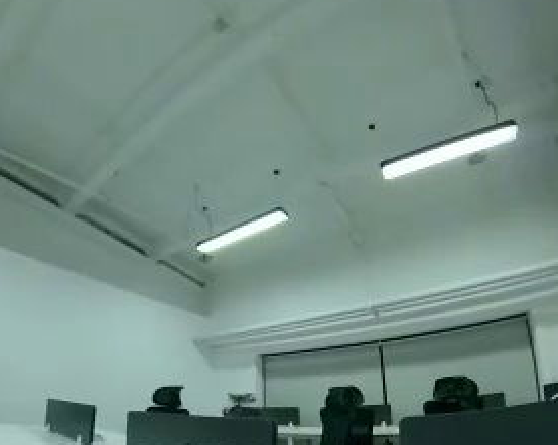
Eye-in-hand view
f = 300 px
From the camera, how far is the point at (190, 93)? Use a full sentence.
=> The point at (190, 93) appears at a camera distance of 242.8 cm.
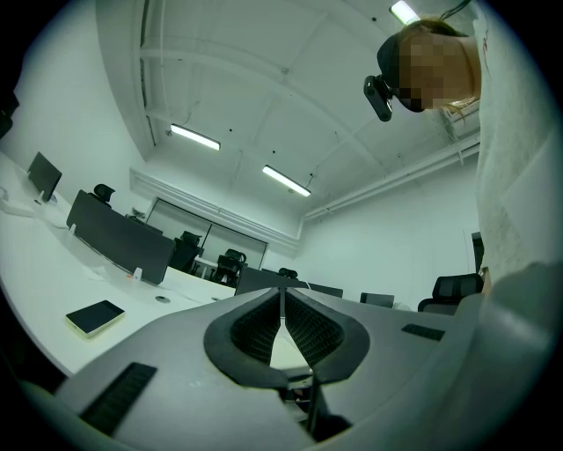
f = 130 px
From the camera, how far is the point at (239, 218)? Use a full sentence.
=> The point at (239, 218) appears at a camera distance of 343.2 cm.
